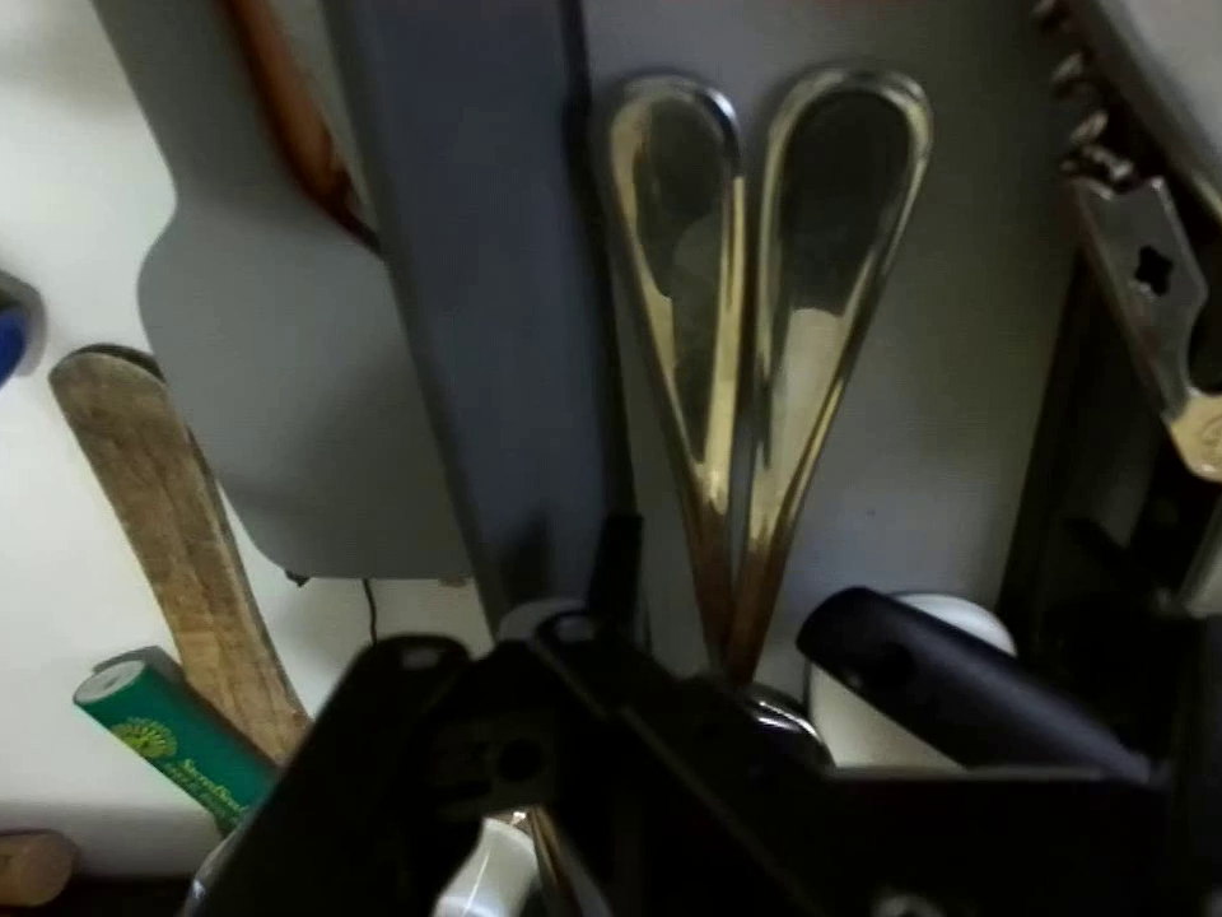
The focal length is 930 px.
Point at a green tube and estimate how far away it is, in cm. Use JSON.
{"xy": [172, 731], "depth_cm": 24.9}
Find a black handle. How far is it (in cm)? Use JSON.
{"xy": [955, 689], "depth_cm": 19.1}
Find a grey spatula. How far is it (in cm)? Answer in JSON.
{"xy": [280, 383], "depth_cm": 17.8}
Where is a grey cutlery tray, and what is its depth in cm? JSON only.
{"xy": [458, 256], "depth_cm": 12.9}
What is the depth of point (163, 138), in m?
0.150
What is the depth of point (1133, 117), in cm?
12.9
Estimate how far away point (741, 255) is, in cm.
15.4
